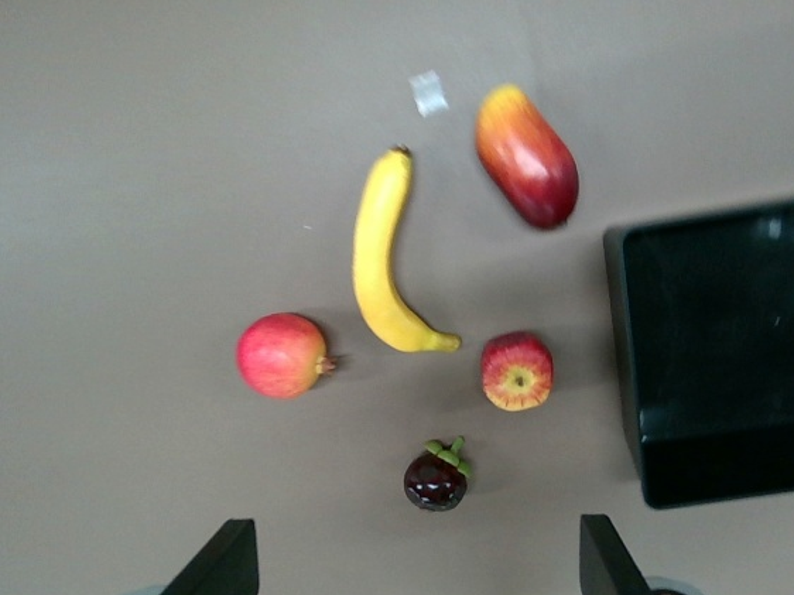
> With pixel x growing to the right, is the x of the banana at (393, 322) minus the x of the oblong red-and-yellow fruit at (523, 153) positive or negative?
Negative.
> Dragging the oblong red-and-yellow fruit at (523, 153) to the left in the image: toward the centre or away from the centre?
Toward the centre.
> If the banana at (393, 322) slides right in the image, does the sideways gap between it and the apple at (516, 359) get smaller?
Yes.
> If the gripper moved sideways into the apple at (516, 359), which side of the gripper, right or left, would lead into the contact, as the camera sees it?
Right.
